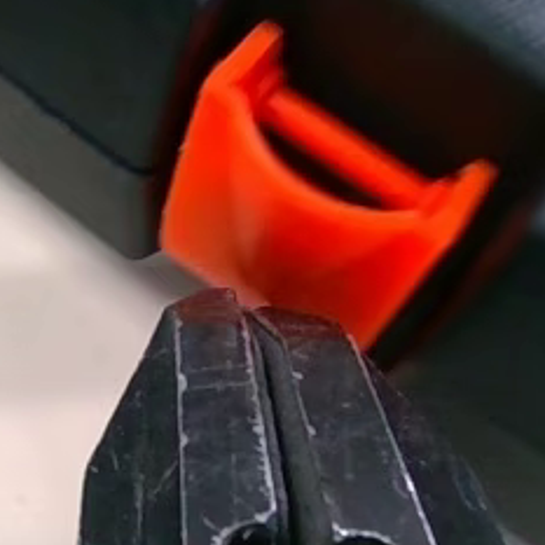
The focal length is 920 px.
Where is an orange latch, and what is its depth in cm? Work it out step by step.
Position in the image: (342, 199)
Edges: (190, 121), (430, 276)
Span in the image = √((430 − 190)² + (276 − 121)²) = 286 px
True span ≈ 2.7 cm
Depth = focal length × true span / span in the image = 920 × 2.7 / 286 = 8.7 cm
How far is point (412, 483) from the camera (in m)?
0.066
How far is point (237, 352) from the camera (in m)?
0.080
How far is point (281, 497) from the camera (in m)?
0.064
